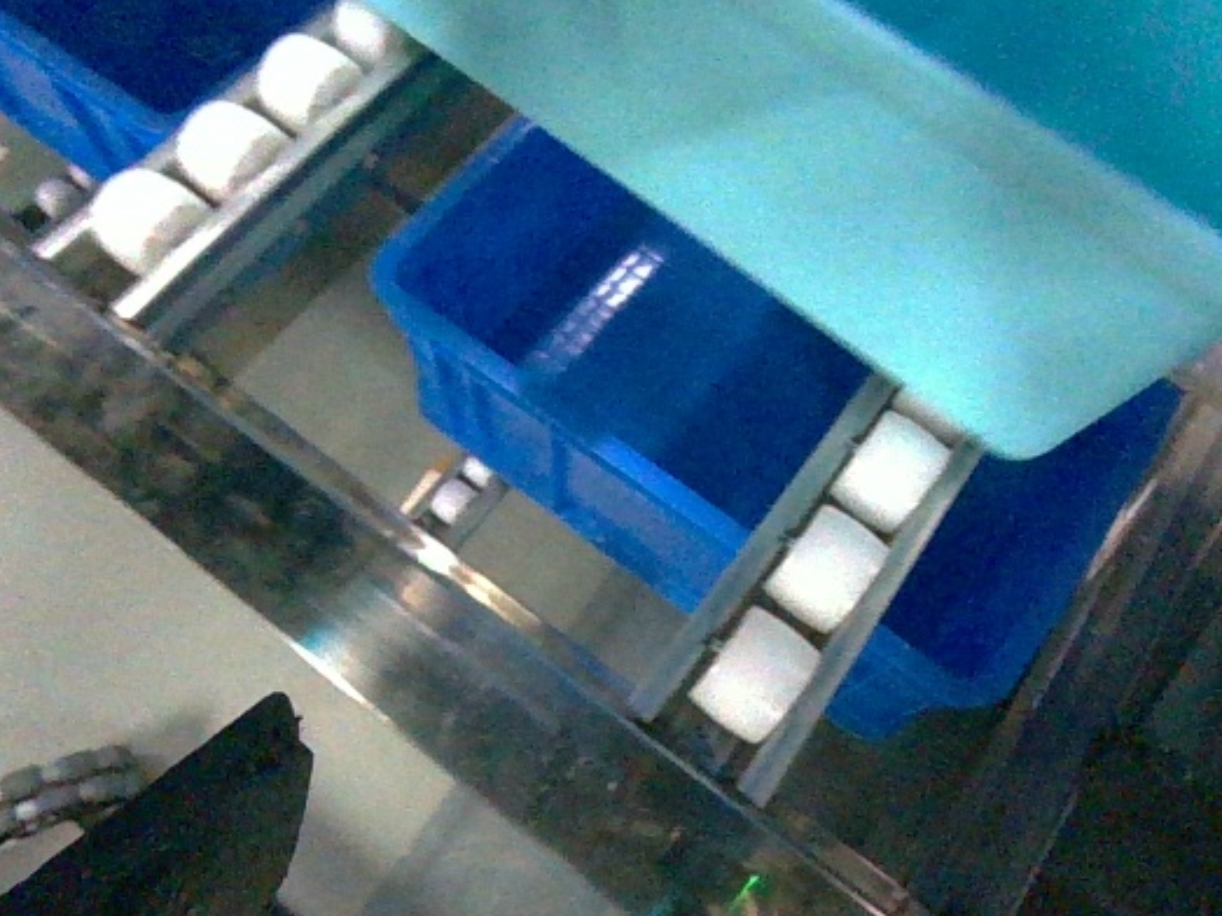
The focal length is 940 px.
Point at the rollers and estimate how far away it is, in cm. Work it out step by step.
Position in the image: (835, 557)
Edges: (751, 538), (873, 627)
Size in the image = √((873 - 751)² + (627 - 538)²) = 151 px
Actual size ≈ 4.4 cm
Distance from the camera = focal length · actual size / size in the image = 940 · 4.4 / 151 = 27.4 cm
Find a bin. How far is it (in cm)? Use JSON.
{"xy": [846, 129], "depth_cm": 20.5}
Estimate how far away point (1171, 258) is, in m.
0.176
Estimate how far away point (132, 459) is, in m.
0.240
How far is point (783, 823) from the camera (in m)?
0.229
